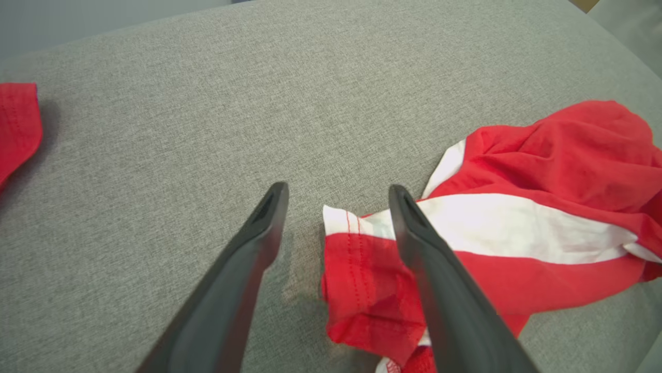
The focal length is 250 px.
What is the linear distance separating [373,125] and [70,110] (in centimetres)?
20.1

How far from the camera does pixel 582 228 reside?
5.67 inches

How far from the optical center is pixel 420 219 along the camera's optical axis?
89 mm

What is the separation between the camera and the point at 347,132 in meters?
0.178

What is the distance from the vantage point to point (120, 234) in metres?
0.132

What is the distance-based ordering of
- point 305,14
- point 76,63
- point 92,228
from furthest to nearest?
1. point 305,14
2. point 76,63
3. point 92,228

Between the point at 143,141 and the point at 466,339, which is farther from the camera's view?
the point at 143,141

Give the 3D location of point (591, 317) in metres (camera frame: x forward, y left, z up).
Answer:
(0.157, -0.175, -0.092)

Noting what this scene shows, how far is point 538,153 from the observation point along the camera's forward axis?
0.516 feet

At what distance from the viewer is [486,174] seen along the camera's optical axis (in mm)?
158

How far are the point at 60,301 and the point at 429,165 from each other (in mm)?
223

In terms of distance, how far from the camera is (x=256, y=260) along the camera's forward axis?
75mm

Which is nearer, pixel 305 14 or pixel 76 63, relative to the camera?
pixel 76 63

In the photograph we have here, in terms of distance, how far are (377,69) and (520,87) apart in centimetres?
14.1

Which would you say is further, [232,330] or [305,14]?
[305,14]

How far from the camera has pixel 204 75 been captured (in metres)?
0.179

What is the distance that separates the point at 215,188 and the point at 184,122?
52mm

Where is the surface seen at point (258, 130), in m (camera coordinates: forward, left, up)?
(0.167, 0.047, 0.032)

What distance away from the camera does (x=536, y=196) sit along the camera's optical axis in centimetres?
14.6

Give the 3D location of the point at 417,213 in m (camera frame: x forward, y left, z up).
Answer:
(0.091, -0.031, -0.012)

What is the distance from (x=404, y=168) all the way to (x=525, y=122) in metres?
0.131

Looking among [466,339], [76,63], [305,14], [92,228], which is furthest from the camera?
[305,14]

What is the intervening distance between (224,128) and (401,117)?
0.415ft
